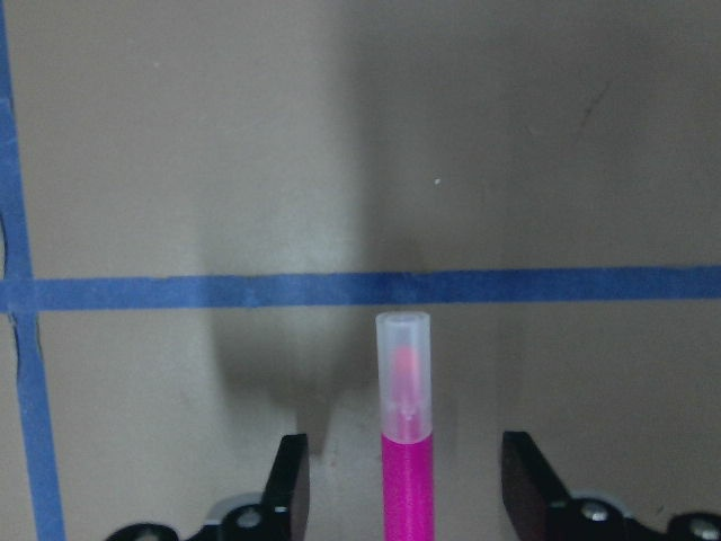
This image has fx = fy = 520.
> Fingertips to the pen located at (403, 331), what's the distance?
Around 0.041 m.
